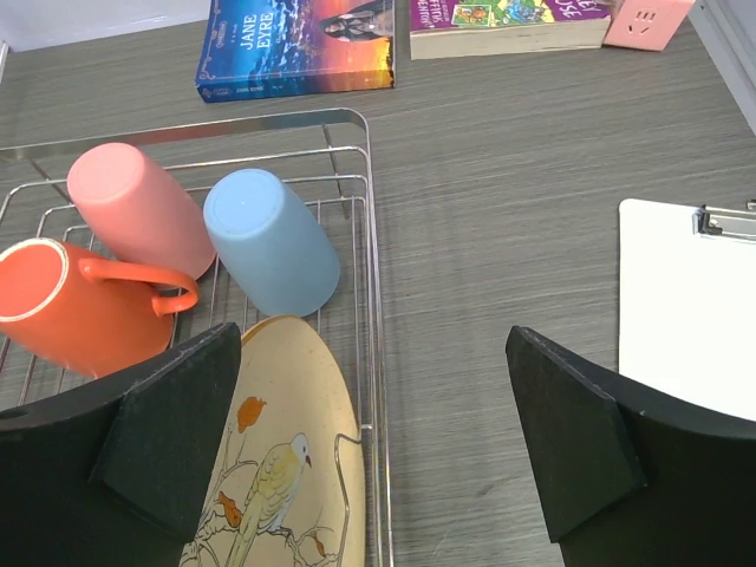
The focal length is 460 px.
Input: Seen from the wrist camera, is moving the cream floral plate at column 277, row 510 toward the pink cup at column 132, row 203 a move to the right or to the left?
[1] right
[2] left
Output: 2
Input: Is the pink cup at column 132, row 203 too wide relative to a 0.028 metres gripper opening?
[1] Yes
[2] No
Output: 1
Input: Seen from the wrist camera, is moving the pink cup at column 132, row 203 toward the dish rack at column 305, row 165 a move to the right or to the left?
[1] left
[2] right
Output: 2
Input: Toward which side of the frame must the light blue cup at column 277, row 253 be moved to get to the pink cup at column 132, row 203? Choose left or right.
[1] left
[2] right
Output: 1
